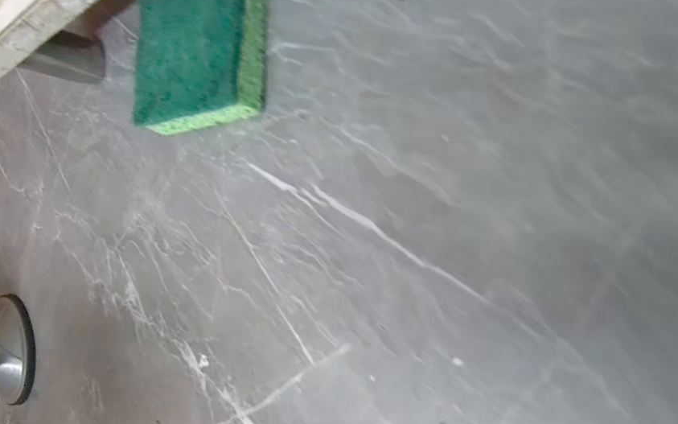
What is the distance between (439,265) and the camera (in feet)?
0.598

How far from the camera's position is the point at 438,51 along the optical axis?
0.620ft

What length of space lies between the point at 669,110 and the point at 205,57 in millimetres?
171

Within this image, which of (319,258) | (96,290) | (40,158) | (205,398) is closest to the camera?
(319,258)

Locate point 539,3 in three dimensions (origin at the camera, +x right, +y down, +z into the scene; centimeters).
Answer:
(6.0, -5.6, 16.9)

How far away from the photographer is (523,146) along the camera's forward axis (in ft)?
0.550

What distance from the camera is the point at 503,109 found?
17.3 cm

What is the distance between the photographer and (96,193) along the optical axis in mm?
330

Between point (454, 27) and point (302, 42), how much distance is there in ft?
0.221

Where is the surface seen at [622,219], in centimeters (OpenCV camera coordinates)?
(7.9, 0.2, 14.8)

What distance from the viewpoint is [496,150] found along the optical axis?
17.3 centimetres

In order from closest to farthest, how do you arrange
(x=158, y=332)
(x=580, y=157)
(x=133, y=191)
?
(x=580, y=157) < (x=158, y=332) < (x=133, y=191)

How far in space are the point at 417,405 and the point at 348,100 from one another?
0.355ft

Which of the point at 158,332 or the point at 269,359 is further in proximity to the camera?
the point at 158,332

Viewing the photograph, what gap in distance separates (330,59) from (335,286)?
81 mm

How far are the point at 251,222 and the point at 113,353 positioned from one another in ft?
0.445

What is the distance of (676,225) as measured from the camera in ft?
0.456

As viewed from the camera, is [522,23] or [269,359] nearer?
[522,23]

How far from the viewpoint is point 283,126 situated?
0.763ft

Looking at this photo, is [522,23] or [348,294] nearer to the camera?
[522,23]

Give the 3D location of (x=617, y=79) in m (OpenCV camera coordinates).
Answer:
(0.077, -0.033, 0.153)

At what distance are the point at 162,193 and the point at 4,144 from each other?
0.201 metres

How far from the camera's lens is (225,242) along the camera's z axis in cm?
25.2
